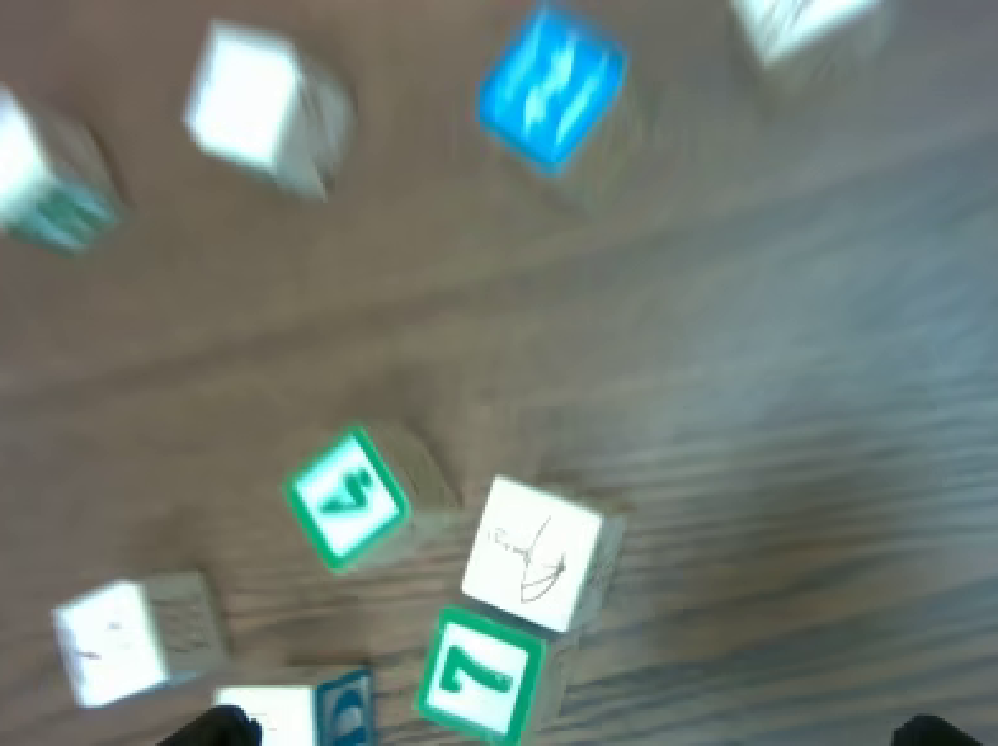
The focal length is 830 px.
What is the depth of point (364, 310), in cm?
25.2
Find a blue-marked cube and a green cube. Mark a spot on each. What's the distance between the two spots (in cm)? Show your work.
Blue-marked cube: pixel (559, 110), depth ≈ 20.1 cm
Green cube: pixel (366, 496), depth ≈ 21.4 cm
Offset in the image plane ≈ 10.8 cm
Depth offset = 21.4 − 20.1 = 1.3 cm
Distance = √(offset in the image plane² + depth offset²) = √(10.8² + 1.3²) = 10.9 cm
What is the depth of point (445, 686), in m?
0.206
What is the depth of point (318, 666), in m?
0.251
